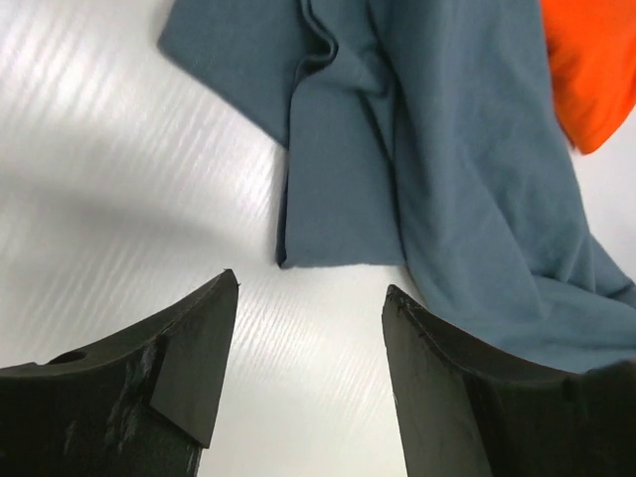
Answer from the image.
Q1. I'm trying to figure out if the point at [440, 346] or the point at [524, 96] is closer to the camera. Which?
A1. The closer one is the point at [440, 346].

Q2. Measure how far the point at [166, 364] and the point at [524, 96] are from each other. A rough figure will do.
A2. roughly 25 cm

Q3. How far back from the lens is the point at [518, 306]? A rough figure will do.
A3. Its depth is about 31 cm.

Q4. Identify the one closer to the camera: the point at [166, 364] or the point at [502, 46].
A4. Closer: the point at [166, 364]

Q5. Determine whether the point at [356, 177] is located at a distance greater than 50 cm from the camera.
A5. No

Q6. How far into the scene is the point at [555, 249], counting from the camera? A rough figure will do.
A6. Maybe 32 cm.

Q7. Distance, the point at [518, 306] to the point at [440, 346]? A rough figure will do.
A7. Roughly 26 cm.

